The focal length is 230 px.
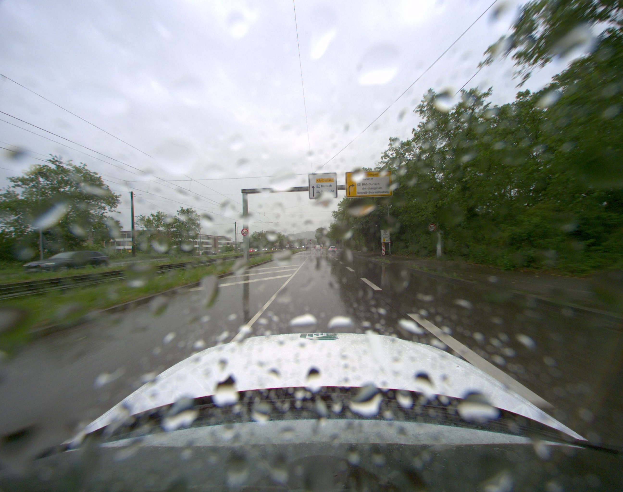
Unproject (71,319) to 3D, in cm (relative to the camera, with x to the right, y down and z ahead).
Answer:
(-484, 146, 462)

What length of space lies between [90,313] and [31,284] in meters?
10.0

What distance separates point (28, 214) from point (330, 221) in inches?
1367

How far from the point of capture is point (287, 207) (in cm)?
1855

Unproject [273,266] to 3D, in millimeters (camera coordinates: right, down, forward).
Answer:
(-3116, 1624, 17280)

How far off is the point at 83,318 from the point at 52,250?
36.1 metres

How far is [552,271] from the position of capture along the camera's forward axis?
9.54m

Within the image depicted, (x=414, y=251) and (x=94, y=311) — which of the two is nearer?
(x=94, y=311)

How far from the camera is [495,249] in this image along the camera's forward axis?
13.4 metres

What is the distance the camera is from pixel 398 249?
28.4m

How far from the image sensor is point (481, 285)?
826 cm

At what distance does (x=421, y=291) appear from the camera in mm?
7620

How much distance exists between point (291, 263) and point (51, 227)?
95.4 feet

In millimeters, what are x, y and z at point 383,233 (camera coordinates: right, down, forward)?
(8444, -1350, 29129)

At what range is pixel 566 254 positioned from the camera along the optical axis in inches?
378

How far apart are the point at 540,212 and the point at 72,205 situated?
45.3 m

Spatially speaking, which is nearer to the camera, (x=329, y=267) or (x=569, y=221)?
(x=569, y=221)

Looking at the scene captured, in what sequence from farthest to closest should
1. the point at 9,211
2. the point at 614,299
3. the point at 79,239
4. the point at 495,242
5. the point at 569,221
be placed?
1. the point at 79,239
2. the point at 9,211
3. the point at 495,242
4. the point at 569,221
5. the point at 614,299

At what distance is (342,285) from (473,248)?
9203mm

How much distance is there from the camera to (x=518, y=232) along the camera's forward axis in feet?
37.8

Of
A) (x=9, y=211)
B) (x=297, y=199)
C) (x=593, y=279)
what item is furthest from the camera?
(x=9, y=211)

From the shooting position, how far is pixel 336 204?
61.1ft

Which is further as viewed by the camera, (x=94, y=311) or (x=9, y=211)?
(x=9, y=211)
